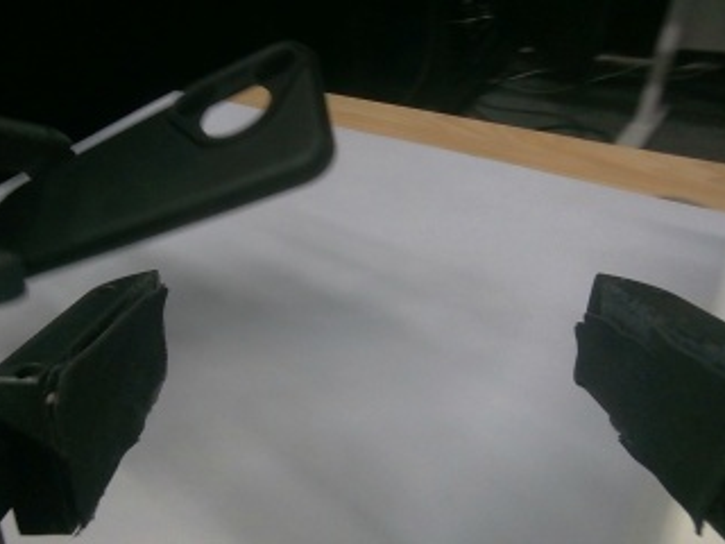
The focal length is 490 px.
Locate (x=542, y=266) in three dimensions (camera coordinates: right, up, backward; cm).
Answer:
(11.3, 0.4, -32.2)

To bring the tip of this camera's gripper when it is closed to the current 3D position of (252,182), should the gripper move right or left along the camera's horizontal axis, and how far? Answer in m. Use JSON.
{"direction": "left", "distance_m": 0.035}

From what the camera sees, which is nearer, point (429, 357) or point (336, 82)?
point (429, 357)

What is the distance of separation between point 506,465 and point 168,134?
206 millimetres

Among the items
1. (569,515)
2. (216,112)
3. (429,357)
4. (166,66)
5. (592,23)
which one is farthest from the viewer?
(592,23)

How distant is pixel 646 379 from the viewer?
0.270 ft

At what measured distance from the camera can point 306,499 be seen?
0.22 m

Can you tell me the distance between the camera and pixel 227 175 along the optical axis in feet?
0.53

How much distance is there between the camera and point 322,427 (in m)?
0.25

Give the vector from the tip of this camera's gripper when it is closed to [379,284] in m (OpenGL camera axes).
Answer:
(0.011, 0.000, -0.209)

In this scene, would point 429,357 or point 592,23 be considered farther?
point 592,23

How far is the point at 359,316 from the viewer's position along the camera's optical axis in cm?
30.4

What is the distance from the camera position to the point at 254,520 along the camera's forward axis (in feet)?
0.72

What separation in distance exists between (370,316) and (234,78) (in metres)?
0.16

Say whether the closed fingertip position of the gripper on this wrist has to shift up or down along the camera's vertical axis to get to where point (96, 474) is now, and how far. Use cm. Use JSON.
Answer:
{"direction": "down", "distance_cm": 2.1}

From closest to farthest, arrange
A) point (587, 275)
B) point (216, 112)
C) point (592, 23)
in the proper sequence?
point (587, 275) < point (216, 112) < point (592, 23)

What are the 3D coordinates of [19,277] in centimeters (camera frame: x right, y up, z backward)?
(-12.3, -0.2, -16.5)

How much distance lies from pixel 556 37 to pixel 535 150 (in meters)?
1.49

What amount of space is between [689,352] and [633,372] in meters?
0.01

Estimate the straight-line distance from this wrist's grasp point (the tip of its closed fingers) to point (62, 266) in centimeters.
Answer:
13.7

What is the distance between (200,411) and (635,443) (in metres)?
0.23

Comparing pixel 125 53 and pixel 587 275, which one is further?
pixel 125 53

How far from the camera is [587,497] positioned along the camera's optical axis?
218 mm

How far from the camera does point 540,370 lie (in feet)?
0.87

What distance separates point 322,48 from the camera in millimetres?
1467

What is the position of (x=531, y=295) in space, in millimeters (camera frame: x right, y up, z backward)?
(101, -14, -305)
